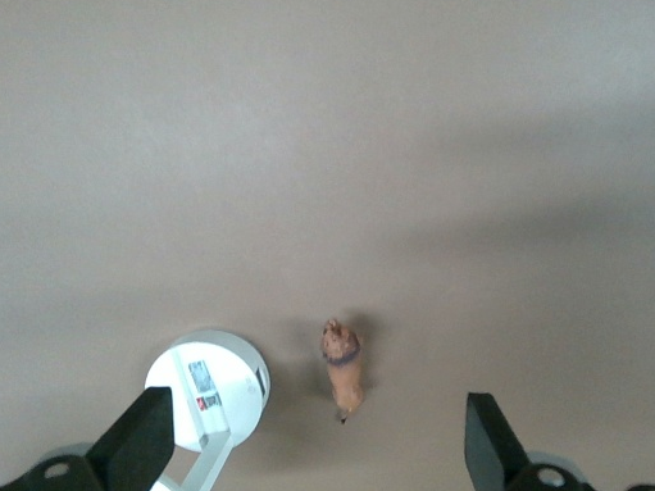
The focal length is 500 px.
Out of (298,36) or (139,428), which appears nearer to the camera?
(139,428)

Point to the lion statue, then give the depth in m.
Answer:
(344, 366), 0.437 m

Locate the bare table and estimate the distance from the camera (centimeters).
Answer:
(348, 112), 45.5 centimeters

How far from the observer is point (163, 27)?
0.453 m

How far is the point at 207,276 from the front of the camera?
50.3 centimetres

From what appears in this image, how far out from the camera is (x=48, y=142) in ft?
1.599

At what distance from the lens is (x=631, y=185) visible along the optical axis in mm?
445

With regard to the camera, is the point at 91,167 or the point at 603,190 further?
the point at 91,167

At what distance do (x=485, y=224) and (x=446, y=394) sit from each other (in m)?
0.179

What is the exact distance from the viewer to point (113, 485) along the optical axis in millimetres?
119

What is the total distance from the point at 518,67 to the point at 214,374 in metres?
0.404

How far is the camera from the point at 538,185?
0.453 meters

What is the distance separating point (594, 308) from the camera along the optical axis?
474 mm

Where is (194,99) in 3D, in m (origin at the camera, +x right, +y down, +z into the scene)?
(-0.124, -0.137, 0.465)

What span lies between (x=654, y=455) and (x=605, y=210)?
0.268m

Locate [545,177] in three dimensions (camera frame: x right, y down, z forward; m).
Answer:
(0.203, -0.063, 0.451)

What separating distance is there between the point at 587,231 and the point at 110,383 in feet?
1.672

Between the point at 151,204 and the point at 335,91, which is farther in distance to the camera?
the point at 151,204

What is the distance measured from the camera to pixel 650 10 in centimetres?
41.1
